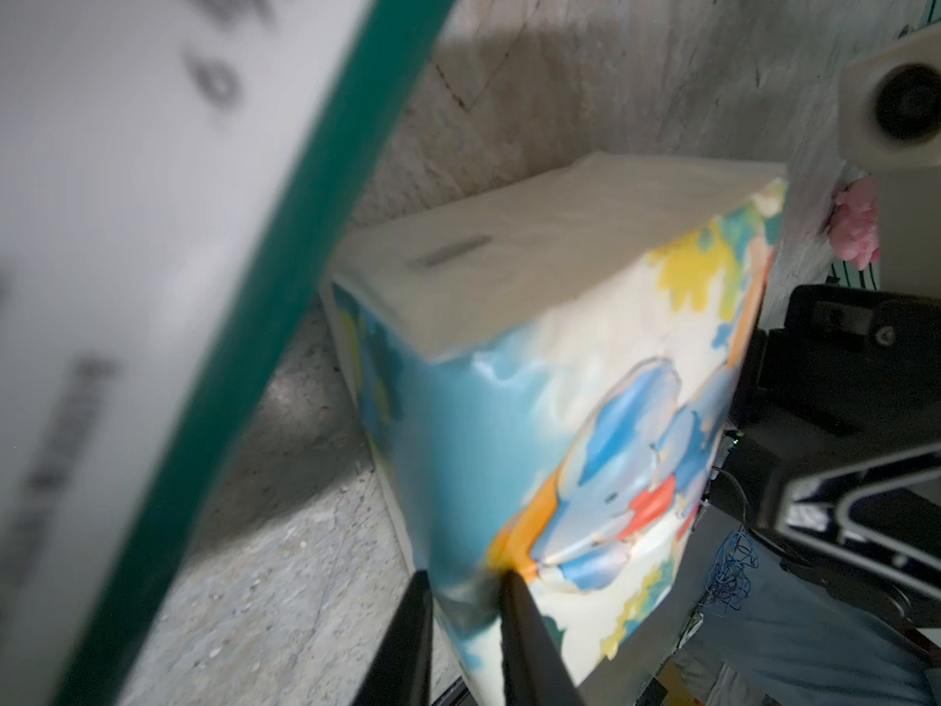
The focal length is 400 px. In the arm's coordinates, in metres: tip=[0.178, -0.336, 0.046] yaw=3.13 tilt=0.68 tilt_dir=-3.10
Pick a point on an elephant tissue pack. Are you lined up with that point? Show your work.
Elephant tissue pack: pixel (513, 398)
Going straight down, the gripper lands at: (460, 584)
Offset right in the image: about -0.001 m
Offset up in the image: about 0.054 m
Image right, in the arm's axes = (cos(yaw), sin(yaw)) = (cos(3.13), sin(3.13)) = (-1.000, 0.012)
Image up, in the arm's axes = (-sin(yaw), cos(yaw)) = (-0.012, -1.000)
Move = offset right * image right + offset up * image up = -0.001 * (-1.000, 0.012) + 0.054 * (-0.012, -1.000) = (0.000, -0.054) m
New position = tip + move = (0.178, -0.336) + (0.000, -0.054) = (0.178, -0.390) m
Length of the move = sqrt(0.000^2 + (-0.054)^2) = 0.054 m
Lined up (within 0.02 m)? 0.054 >= 0.02, so no
